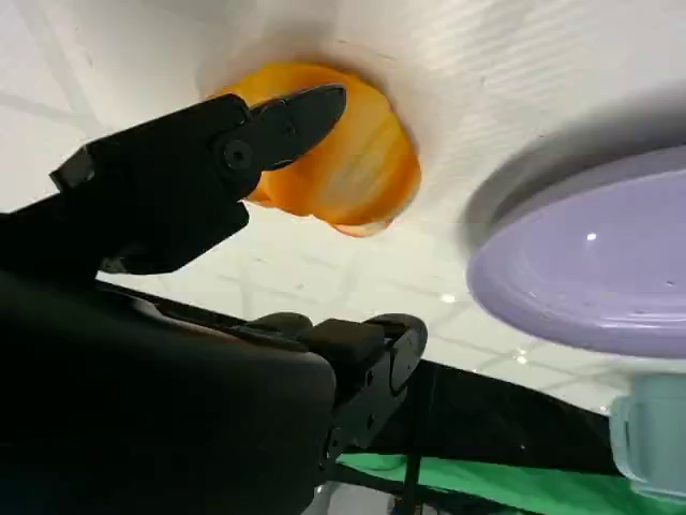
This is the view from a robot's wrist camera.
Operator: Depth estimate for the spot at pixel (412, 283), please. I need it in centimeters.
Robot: Approx. 31.7 centimeters
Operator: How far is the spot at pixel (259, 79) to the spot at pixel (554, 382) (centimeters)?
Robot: Approx. 44.0 centimeters
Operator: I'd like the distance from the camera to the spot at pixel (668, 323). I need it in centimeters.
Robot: Approx. 26.2 centimeters
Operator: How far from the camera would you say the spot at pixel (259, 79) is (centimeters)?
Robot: Approx. 16.3 centimeters
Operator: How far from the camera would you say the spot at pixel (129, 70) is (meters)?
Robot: Approx. 0.186 meters
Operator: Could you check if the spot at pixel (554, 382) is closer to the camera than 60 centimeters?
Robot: Yes
